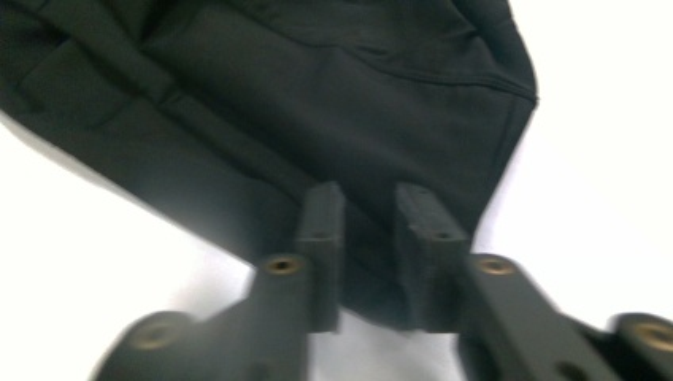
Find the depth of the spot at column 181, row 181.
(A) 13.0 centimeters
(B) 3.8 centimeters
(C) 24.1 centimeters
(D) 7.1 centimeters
A
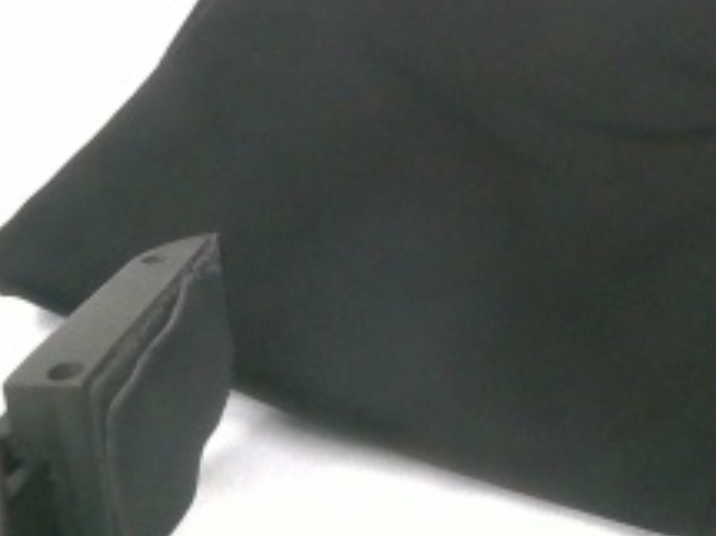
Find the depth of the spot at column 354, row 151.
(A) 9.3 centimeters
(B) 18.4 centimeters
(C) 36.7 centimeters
B
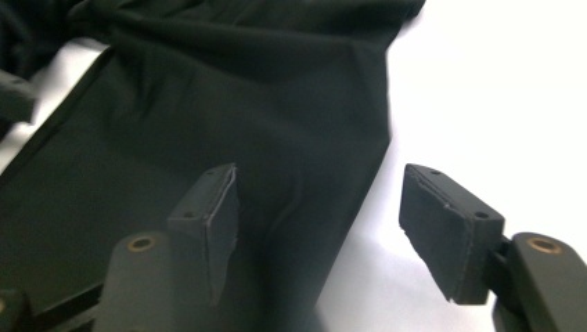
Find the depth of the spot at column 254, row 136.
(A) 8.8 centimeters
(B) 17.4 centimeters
B
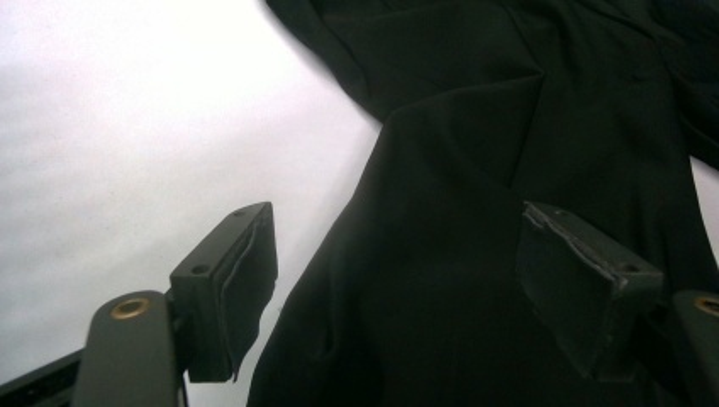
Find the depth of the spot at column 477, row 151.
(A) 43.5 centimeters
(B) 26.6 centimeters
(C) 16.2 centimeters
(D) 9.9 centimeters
C
